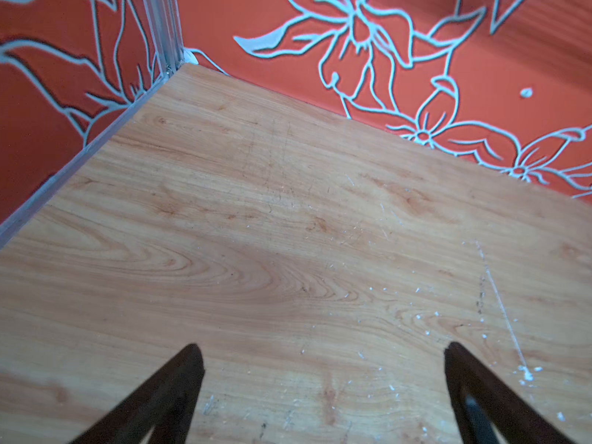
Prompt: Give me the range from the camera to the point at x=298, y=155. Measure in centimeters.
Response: About 39.4 cm

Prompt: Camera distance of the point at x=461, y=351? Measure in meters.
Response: About 0.081 m

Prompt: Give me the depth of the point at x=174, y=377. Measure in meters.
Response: About 0.084 m

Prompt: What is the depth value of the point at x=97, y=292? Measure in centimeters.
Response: About 25.2 cm

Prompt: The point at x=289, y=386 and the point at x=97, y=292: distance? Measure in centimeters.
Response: About 19.4 cm

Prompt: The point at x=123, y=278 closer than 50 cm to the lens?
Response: Yes

